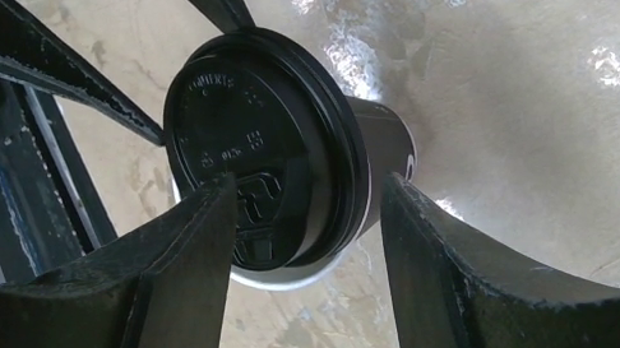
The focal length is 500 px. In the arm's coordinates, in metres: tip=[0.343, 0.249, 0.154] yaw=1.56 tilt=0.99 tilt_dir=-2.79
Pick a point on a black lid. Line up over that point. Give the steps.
Black lid: pixel (257, 111)
Going straight down, the gripper lands at: (317, 180)
Error right in the image: about -0.019 m
Error up in the image: about 0.021 m
Image right, in the arm's axes = (cos(yaw), sin(yaw)) = (cos(1.56), sin(1.56)) = (0.011, 1.000)
Image up, in the arm's axes = (-sin(yaw), cos(yaw)) = (-1.000, 0.011)
Move = error right * image right + error up * image up = -0.019 * (0.011, 1.000) + 0.021 * (-1.000, 0.011) = (-0.021, -0.019) m
Target = tip + move = (0.343, 0.249) + (-0.021, -0.019) = (0.322, 0.230) m
Distance to move = sqrt((-0.021)^2 + (-0.019)^2) = 0.028 m
Lined up already (within 0.02 m)? 0.028 >= 0.02, so no
